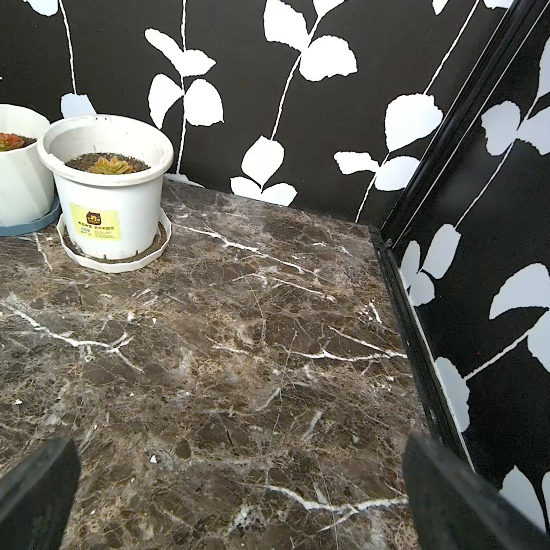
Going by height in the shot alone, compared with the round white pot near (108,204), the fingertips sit lower.
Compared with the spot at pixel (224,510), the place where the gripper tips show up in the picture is higher.
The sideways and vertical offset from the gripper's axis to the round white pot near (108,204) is 16.4 centimetres left and 4.5 centimetres down.
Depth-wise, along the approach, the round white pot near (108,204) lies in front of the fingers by 34.4 centimetres.
